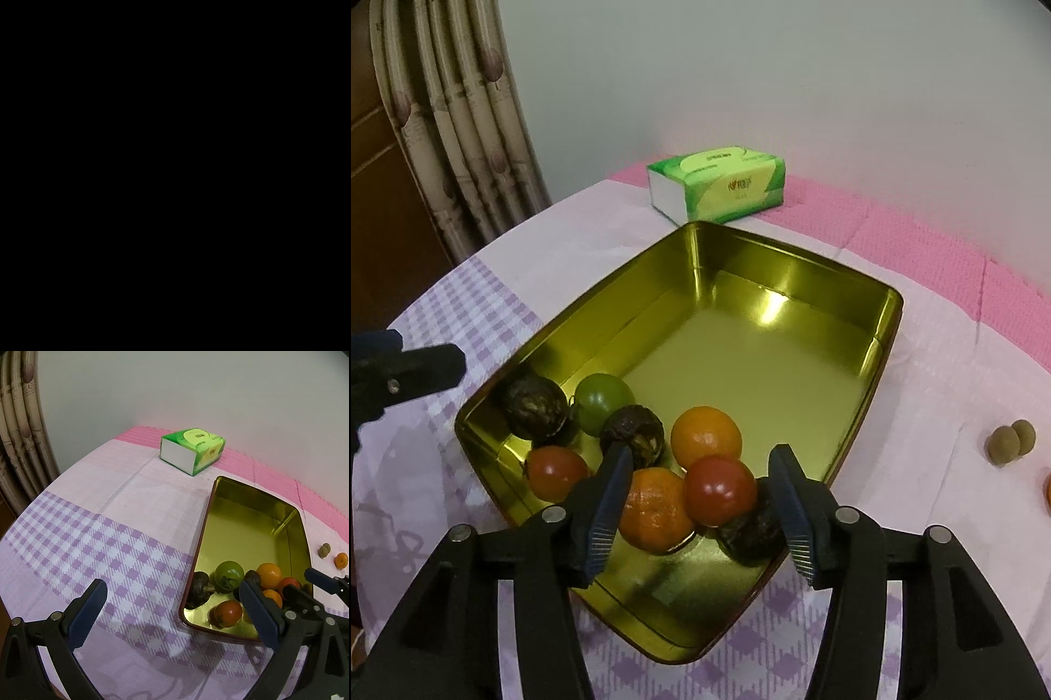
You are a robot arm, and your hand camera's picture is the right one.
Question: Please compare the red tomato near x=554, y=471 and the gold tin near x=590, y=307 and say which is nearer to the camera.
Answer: The closer one is the red tomato.

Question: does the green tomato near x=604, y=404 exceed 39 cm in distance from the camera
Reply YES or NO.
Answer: NO

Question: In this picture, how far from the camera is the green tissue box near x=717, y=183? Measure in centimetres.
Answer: It's roughly 30.9 cm from the lens.

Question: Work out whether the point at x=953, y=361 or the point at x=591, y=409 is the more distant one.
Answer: That would be the point at x=953, y=361.

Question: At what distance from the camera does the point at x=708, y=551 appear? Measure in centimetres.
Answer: Maybe 14.4 cm.

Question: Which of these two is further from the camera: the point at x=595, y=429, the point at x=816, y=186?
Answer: It's the point at x=816, y=186.

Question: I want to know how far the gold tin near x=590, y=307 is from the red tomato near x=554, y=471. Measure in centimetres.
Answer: ~11.0 cm

